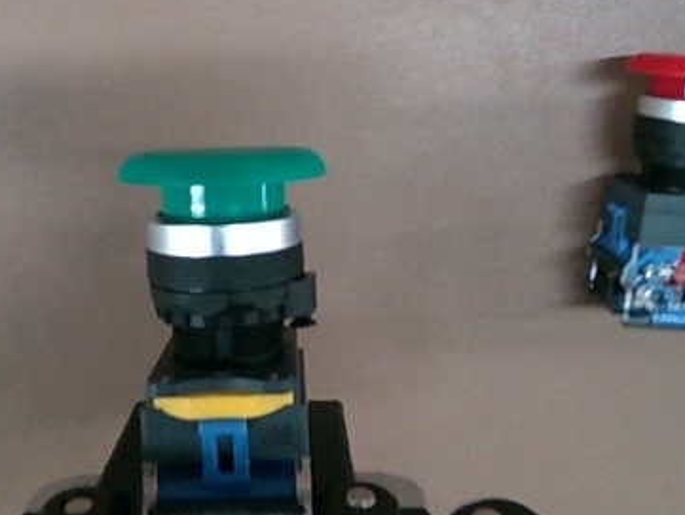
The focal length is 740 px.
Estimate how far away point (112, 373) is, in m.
0.245
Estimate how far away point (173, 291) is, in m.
0.128
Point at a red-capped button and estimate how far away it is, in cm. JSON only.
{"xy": [684, 76], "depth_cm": 19.8}
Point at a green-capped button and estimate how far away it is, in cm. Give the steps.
Location: (211, 185)
Opposite edges: (222, 148), (224, 222)
Apparent span = √((224 − 222)² + (222 − 148)²) = 74 px
Real span ≈ 1.3 cm
Depth = focal length × real span ÷ apparent span = 740 × 1.3 ÷ 74 = 13.0 cm
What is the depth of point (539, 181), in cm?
23.2
